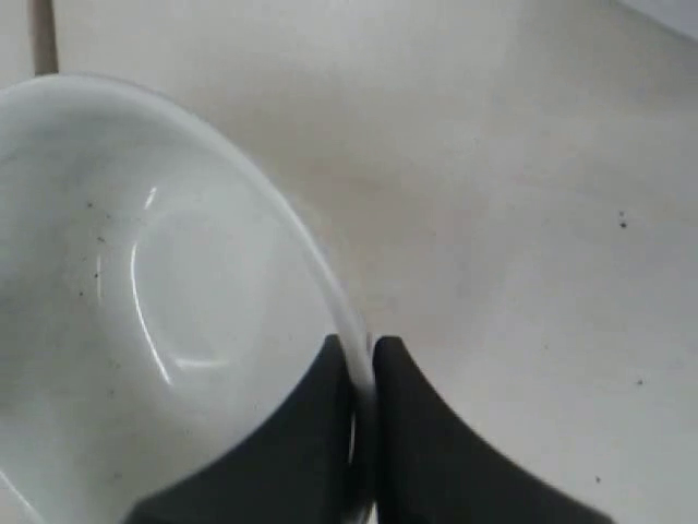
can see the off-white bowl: Yes.
